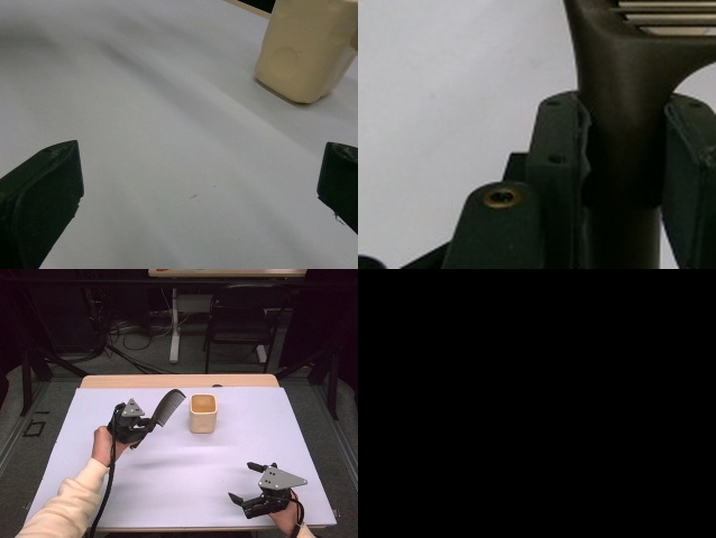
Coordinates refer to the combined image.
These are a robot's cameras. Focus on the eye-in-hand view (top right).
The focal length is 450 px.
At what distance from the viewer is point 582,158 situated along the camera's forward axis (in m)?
0.085

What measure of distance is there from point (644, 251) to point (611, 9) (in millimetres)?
53

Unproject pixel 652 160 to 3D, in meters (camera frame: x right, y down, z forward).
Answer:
(0.025, 0.006, 0.096)

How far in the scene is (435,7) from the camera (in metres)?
0.314

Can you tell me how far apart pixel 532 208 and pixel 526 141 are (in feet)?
0.583

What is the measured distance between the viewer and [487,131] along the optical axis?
256 mm

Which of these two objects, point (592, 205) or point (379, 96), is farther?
point (379, 96)

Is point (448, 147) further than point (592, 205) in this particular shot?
Yes

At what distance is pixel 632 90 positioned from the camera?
93mm

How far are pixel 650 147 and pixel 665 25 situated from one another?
0.086 ft

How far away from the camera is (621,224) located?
9.7 centimetres

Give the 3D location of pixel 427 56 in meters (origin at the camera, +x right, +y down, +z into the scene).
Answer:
(-0.068, -0.049, 0.292)

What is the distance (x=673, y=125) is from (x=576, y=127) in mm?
20

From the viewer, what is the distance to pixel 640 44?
0.298ft

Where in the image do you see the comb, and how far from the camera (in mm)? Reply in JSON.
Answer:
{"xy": [638, 38], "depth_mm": 91}

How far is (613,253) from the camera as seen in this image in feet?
0.320

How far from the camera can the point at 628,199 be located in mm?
96

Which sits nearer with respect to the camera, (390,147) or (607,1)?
(607,1)
